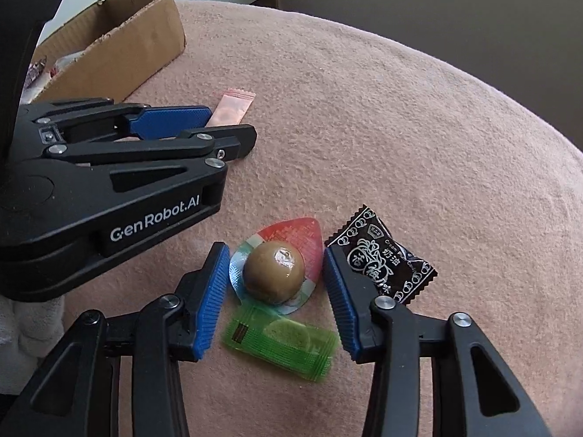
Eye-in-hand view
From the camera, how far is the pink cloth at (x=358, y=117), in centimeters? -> 16.4
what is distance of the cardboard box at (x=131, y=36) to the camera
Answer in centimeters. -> 16.7
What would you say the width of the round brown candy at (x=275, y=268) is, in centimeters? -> 2.5
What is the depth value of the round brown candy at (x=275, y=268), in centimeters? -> 10.6
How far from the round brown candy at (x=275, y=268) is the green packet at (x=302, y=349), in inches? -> 1.5
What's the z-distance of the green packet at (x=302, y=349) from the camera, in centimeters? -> 9.6
